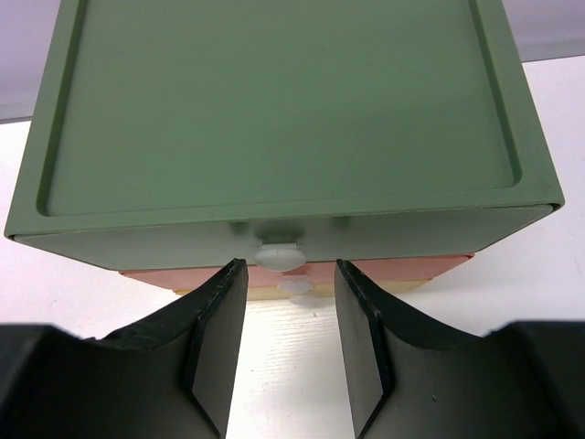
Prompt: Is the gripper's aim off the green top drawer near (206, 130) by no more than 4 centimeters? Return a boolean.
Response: false

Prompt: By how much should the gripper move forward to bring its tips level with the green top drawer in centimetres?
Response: 2.9 centimeters

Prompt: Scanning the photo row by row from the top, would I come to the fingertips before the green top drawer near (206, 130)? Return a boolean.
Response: false

